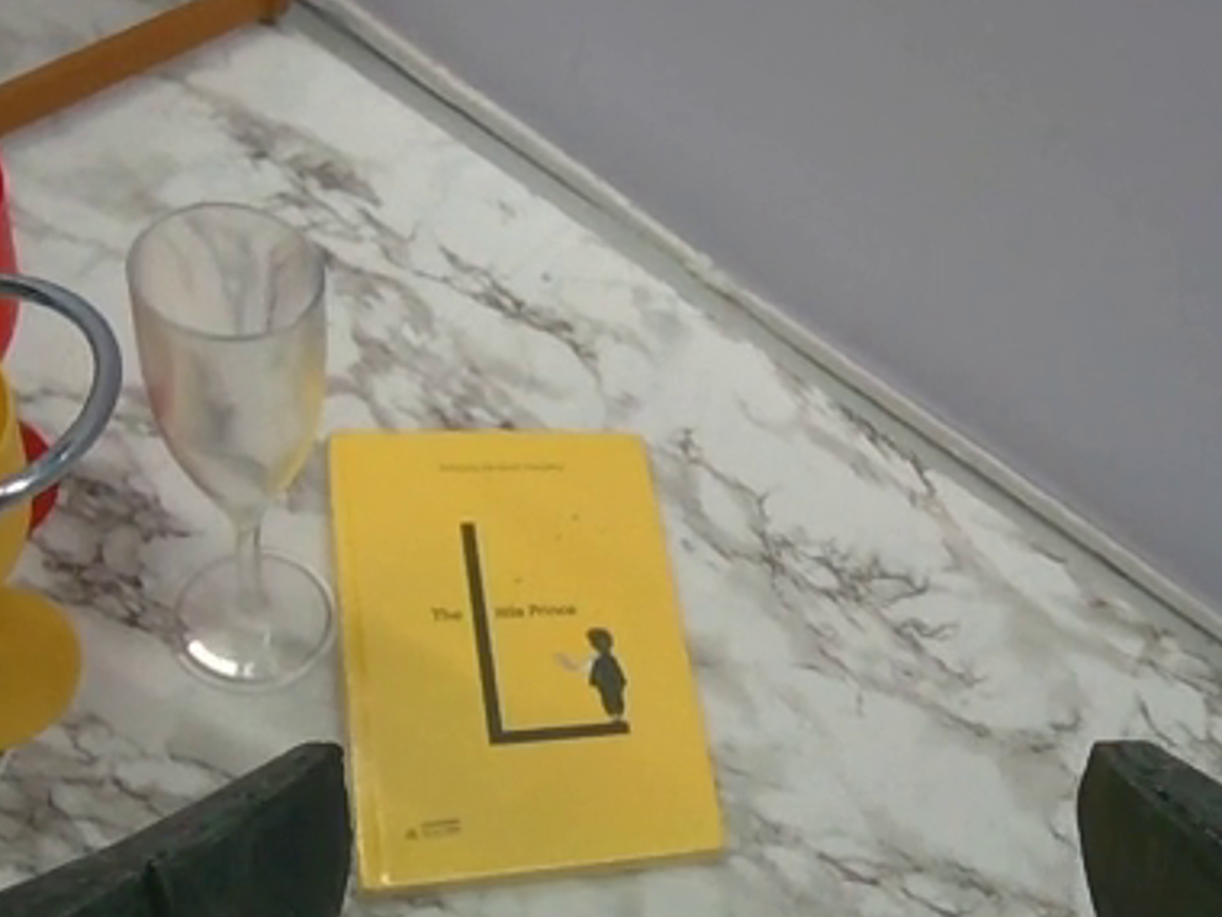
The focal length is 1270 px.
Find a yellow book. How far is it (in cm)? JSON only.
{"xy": [522, 696], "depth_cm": 54.1}
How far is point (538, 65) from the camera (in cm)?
70.5
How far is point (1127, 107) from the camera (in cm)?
55.6
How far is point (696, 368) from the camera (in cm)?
68.3
